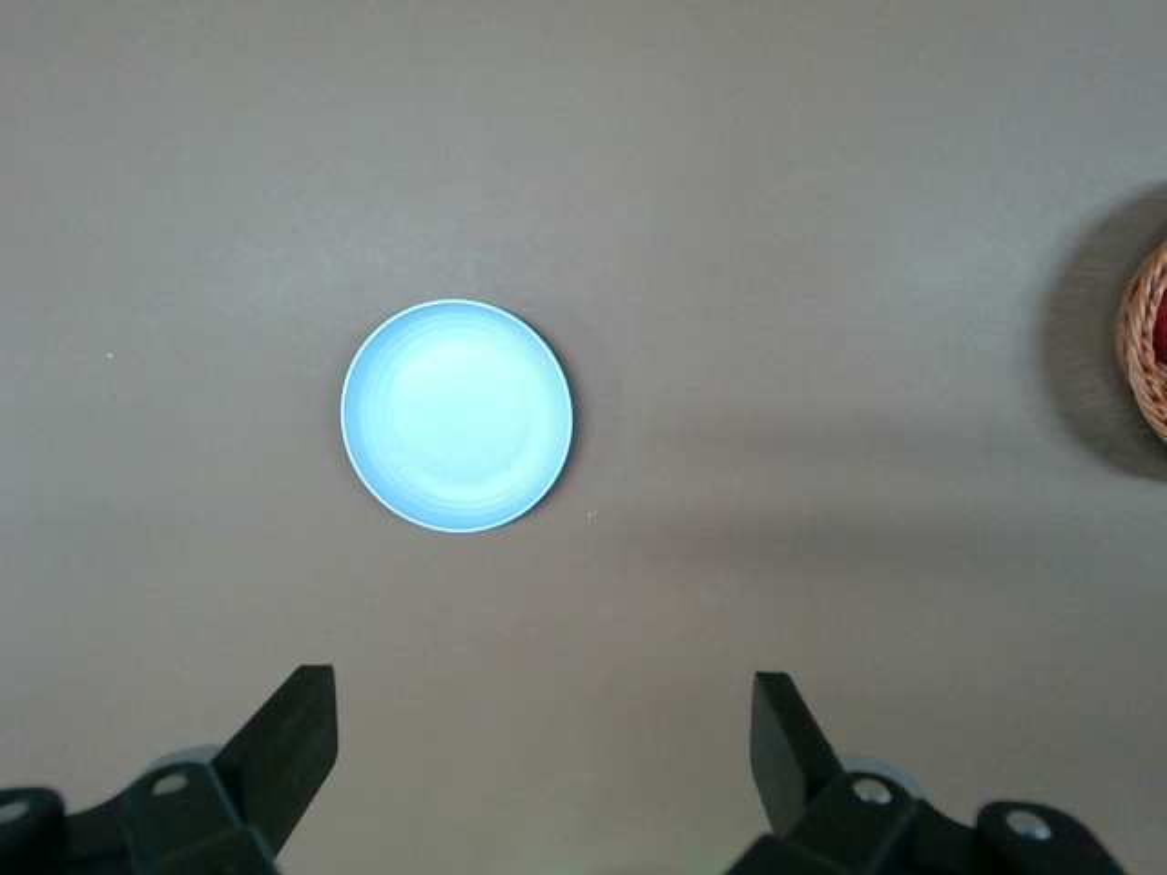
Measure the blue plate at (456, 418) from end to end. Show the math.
Physical size ~ 19.9 cm
Opposite edges: (340, 416), (573, 416)
Apparent size = 573 - 340 = 233 px
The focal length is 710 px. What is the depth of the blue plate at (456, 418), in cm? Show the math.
Depth = focal length * physical size / apparent size = 710 * 19.9 / 233 = 60.6 cm
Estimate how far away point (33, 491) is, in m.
0.646
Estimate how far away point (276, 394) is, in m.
0.625
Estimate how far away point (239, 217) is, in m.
0.605
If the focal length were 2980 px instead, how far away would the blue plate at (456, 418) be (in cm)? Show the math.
Depth = focal length * physical size / apparent size = 2980 * 19.9 / 233 = 254.5 cm
